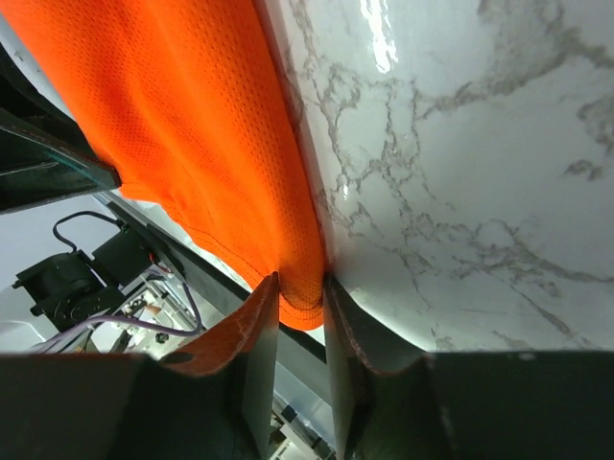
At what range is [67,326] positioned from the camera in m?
0.444

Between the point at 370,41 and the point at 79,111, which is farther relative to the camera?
the point at 79,111

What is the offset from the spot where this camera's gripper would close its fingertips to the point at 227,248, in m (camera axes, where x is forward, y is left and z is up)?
(0.028, 0.035, 0.012)

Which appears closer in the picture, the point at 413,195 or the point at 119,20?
the point at 413,195

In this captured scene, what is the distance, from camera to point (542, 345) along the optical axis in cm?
8.5

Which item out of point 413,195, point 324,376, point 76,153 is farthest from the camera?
point 324,376

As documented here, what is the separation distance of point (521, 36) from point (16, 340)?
1.708 ft

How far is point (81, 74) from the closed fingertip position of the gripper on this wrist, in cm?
12.7

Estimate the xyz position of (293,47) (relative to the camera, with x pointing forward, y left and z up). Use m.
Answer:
(0.077, 0.003, 0.038)

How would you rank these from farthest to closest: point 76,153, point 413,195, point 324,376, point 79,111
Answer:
point 324,376, point 76,153, point 79,111, point 413,195

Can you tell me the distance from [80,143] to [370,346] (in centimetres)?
25.0

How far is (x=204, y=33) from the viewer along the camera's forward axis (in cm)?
8.0

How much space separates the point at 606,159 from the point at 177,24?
8.3 centimetres

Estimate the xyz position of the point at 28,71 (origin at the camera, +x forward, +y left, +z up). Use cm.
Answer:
(31.4, 23.4, 13.5)

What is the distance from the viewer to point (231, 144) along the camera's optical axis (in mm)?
103

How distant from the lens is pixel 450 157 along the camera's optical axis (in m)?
0.068

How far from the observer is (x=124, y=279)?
0.483m

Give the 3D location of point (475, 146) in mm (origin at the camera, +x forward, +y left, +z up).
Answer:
(62, -28, 14)

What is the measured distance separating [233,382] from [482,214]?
0.183ft

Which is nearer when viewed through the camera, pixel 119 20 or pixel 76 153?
pixel 119 20

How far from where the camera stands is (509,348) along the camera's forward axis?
9.4cm

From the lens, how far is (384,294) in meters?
0.125

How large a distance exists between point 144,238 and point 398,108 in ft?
1.553

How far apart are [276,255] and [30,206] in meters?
0.193

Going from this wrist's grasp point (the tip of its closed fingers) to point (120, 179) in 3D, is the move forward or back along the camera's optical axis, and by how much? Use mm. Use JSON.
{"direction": "forward", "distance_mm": 86}

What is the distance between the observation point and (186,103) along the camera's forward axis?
12.6 cm

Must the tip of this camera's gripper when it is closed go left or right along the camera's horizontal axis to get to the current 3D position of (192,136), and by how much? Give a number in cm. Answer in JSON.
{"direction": "left", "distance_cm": 3.9}
